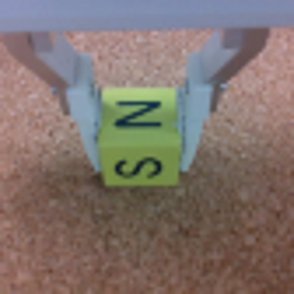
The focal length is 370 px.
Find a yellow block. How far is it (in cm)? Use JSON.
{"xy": [141, 141], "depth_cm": 16.3}
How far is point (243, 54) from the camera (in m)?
0.123
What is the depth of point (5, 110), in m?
0.216
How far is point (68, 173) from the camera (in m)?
0.186
